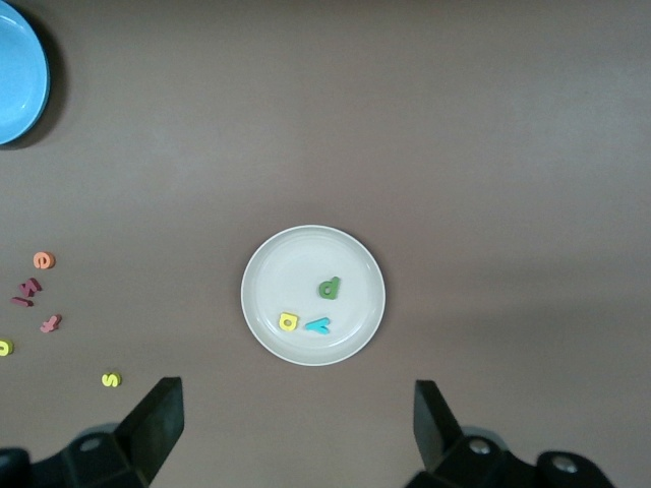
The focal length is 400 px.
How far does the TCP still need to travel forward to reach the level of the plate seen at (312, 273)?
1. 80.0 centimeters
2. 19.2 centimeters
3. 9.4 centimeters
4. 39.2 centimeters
4
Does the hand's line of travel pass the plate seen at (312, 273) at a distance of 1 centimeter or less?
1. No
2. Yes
1
